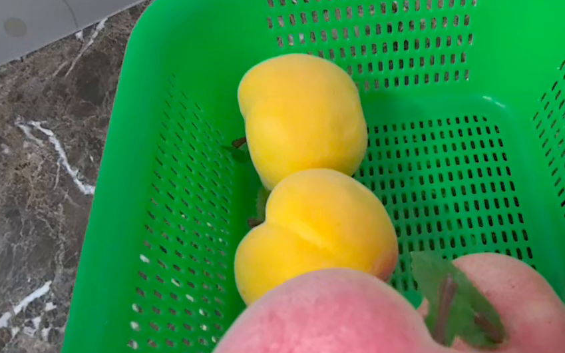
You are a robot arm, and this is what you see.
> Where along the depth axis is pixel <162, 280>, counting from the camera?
22.1 centimetres
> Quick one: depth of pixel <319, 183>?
21.7 centimetres
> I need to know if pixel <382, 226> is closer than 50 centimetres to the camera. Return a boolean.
True
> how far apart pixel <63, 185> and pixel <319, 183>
22.8 centimetres
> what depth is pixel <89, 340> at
18.0 centimetres
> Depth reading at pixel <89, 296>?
19.0 centimetres
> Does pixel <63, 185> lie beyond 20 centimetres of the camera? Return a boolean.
True
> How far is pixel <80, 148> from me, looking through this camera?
38.4 centimetres
